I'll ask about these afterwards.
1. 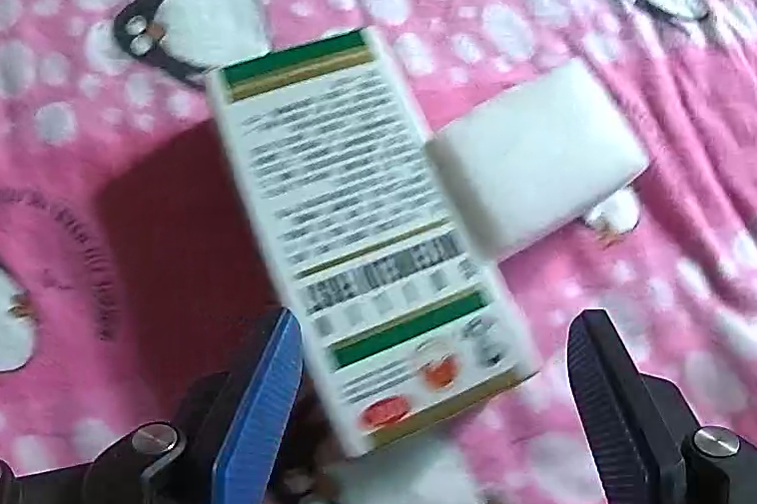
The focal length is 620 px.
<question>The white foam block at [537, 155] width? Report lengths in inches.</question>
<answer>1.6 inches</answer>
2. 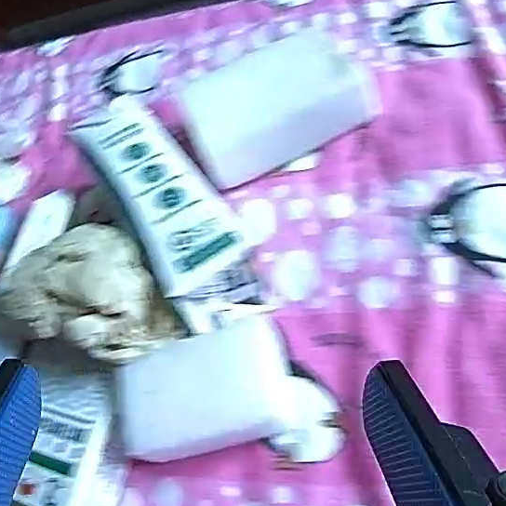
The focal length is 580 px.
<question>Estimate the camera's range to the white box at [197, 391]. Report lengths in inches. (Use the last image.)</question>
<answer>7.7 inches</answer>
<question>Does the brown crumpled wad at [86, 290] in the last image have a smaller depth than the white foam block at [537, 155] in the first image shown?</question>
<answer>no</answer>
